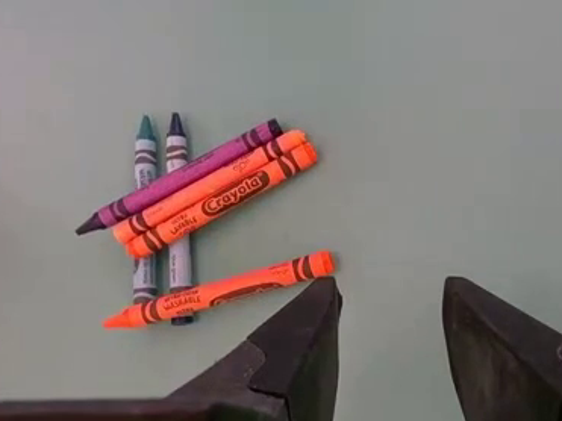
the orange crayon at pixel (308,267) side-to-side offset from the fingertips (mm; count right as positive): -24
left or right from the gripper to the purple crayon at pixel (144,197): left
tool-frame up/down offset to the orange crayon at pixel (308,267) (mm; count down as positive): 22
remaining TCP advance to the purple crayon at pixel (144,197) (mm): 89
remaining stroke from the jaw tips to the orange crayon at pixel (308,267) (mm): 63
